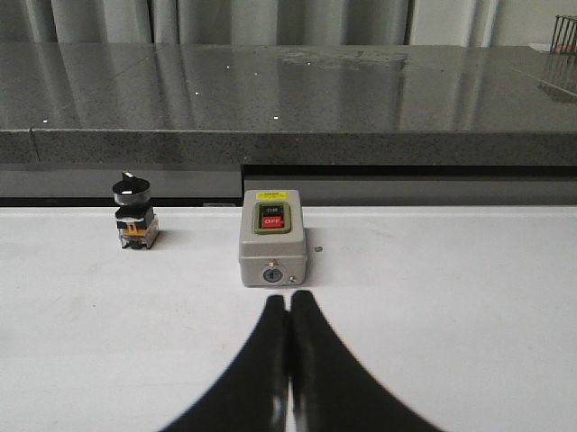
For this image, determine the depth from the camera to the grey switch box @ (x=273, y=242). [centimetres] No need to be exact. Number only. 37
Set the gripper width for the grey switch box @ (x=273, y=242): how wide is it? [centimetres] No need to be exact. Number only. 6
